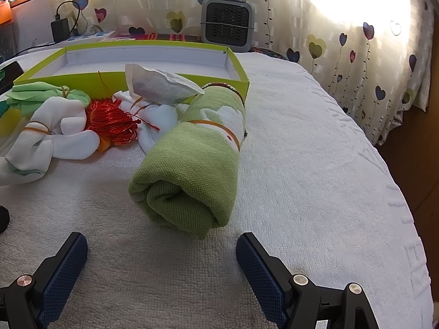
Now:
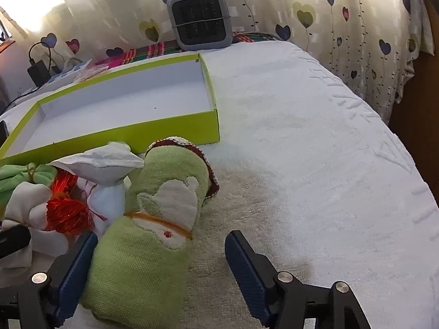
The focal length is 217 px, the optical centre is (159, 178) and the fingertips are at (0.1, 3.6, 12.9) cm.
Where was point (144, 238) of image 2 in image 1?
[213, 134]
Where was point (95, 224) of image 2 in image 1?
[139, 138]
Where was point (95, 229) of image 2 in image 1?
[139, 143]
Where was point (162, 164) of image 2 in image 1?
[220, 95]
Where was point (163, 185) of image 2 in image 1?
[223, 107]
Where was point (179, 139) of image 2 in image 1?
[230, 86]
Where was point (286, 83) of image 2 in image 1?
[293, 90]
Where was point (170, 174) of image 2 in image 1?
[227, 102]
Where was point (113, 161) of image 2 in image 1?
[182, 82]
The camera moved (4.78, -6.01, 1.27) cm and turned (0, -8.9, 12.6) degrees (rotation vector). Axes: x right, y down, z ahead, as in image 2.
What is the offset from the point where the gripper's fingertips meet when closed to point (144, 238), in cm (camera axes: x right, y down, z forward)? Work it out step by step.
In image 1: (213, 134)
Lens distortion: small
Corrected for the turn = (213, 134) rotated by (0, 8.9, -12.6) degrees = (239, 117)
Disparity in y = 117 − 238 = -121 px
Pixels from centre = 117 − 178 = -61 px
Depth = (focal length × move down − pixels from centre × move ahead) ÷ disparity = (217 × (-6.01) − (-61) × 1.27) ÷ (-121) = (-1304.17 − (-77.47)) ÷ (-121) = -1226.7 ÷ (-121) = 10.1 cm
Right of the camera = (x − centre x) × depth ÷ focal length = (144 − 159) × 10.1 ÷ 217 = -0.7 cm
Down from the camera = (y − centre y) × depth ÷ focal length = (238 − 178) × 10.1 ÷ 217 = 2.8 cm
From the fingertips = (right, down, depth) − fingertips = (-0.7, 2.8, 10.1) − (0.1, 3.6, 12.9) = (-0.8, -0.8, -2.8) cm
Is that point where the fingertips would close? maybe
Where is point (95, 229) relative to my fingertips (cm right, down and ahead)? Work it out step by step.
In image 1: (139, 143)
Lens distortion: small
Corrected for the turn = (139, 143) rotated by (0, 8.9, -12.6) degrees = (165, 145)
Disparity in y = 145 − 229 = -84 px
Pixels from centre = 145 − 178 = -33 px
Depth = (focal length × move down − pixels from centre × move ahead) ÷ disparity = (217 × (-6.01) − (-33) × 1.27) ÷ (-84) = (-1304.17 − (-41.91)) ÷ (-84) = -1262.26 ÷ (-84) = 15.0 cm
Right of the camera ≈ -4.7 cm
Down from the camera ≈ 3.7 cm
From the fingertips = (right, down, depth) − fingertips = (-4.7, 3.7, 15.0) − (0.1, 3.6, 12.9) = (-4.8, 0.1, 2.1) cm
Is that point where the fingertips would close? no
